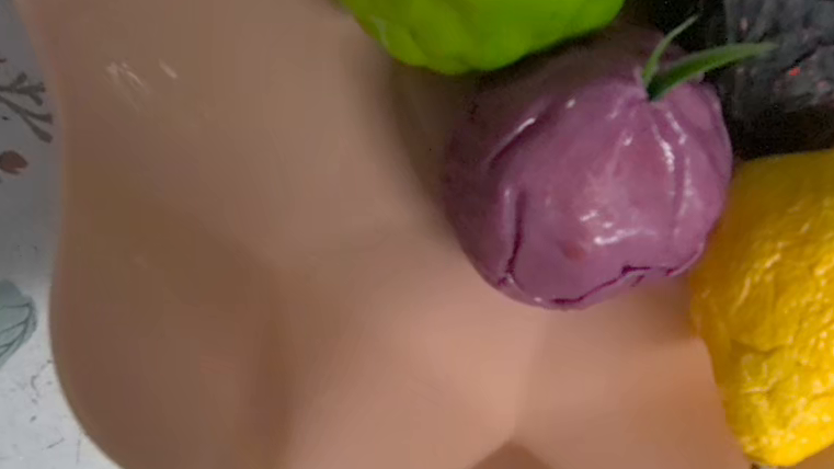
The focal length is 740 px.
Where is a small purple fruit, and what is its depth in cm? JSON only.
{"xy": [592, 158], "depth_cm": 13.5}
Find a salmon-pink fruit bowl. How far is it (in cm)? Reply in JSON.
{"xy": [292, 359], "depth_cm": 15.2}
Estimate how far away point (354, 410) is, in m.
0.156
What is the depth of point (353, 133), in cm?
17.1
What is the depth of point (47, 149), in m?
0.174
